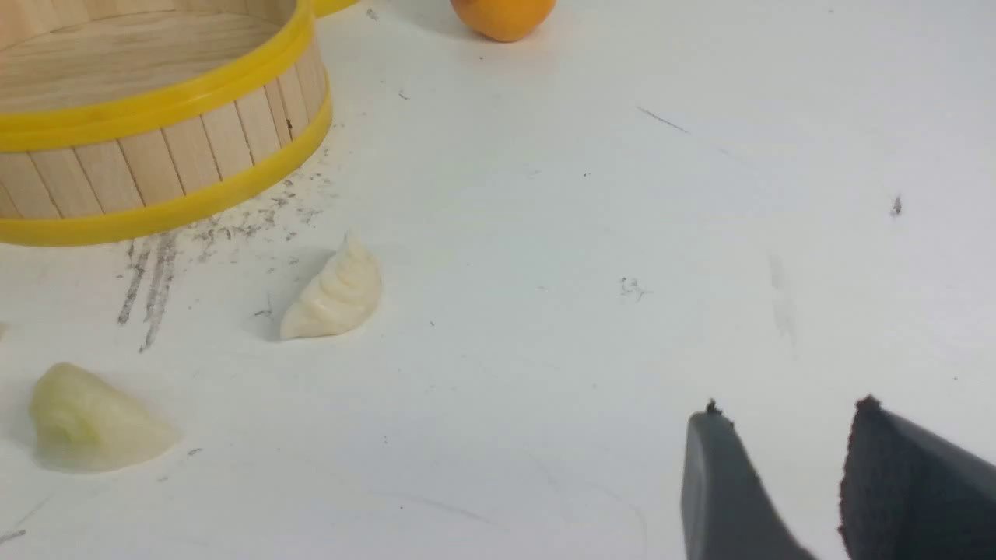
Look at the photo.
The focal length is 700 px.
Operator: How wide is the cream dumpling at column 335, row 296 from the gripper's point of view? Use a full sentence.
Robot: Side to side, the width of the cream dumpling at column 335, row 296 is about 2.8 cm.
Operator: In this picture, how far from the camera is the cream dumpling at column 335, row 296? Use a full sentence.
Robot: The distance from the camera to the cream dumpling at column 335, row 296 is 29.6 cm.
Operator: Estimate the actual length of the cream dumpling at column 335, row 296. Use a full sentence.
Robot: A ruler laid along the cream dumpling at column 335, row 296 would read about 4.5 cm.
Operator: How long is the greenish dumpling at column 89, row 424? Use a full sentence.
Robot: In real life, the greenish dumpling at column 89, row 424 is about 4.6 cm long.
